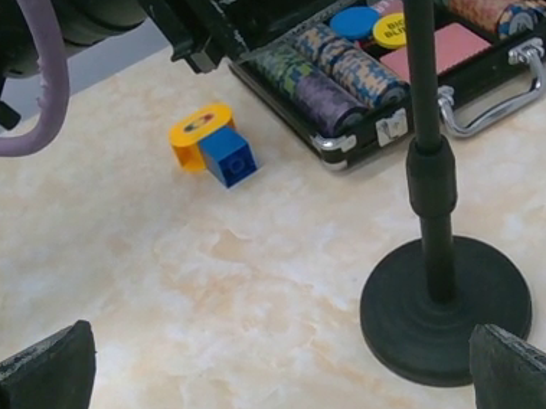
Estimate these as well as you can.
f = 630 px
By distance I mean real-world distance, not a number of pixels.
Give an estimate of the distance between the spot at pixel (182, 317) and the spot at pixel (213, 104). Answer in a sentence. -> The distance of the spot at pixel (182, 317) from the spot at pixel (213, 104) is about 213 mm.
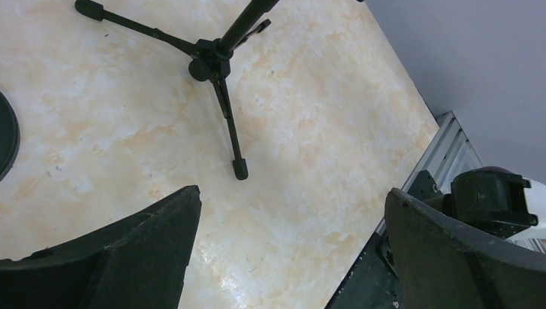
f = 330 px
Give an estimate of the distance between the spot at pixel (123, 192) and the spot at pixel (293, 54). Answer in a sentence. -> The distance of the spot at pixel (123, 192) from the spot at pixel (293, 54) is about 282 mm.
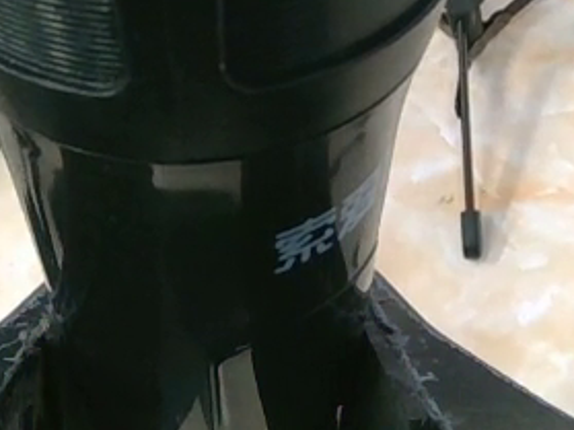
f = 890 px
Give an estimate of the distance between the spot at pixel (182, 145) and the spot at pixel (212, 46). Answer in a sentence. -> The distance of the spot at pixel (182, 145) from the spot at pixel (212, 46) is about 10 mm.
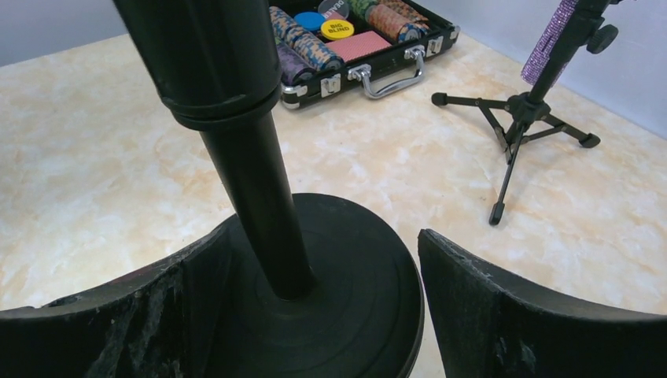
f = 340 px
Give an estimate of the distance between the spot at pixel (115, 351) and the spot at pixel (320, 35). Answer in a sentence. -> The distance of the spot at pixel (115, 351) from the spot at pixel (320, 35) is about 521 mm.
